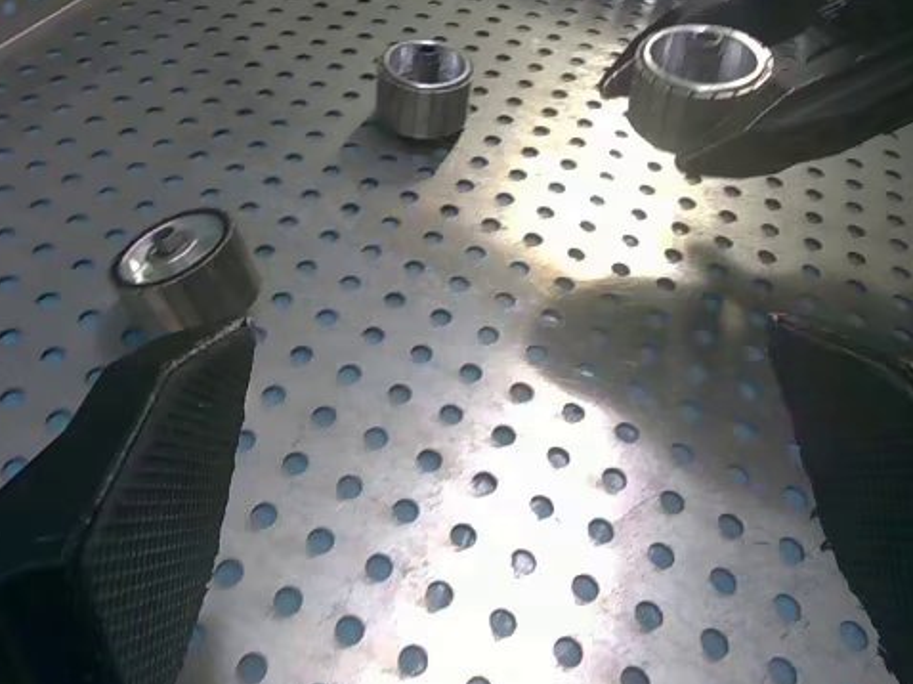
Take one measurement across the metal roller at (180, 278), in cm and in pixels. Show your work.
Physical span ≈ 3.6 cm
Opposite edges: (125, 307), (244, 247)
Span in pixels = √((244 - 125)² + (307 - 247)²) = 133 px
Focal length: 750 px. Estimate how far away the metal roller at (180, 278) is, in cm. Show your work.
Distance from the camera = focal length × physical span / span in pixels = 750 × 3.6 / 133 = 20.3 cm
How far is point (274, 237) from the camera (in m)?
0.252
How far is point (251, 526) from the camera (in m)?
0.183
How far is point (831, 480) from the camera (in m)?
0.086
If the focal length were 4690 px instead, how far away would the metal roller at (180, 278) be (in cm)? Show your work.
Distance from the camera = focal length × physical span / span in pixels = 4690 × 3.6 / 133 = 126.9 cm
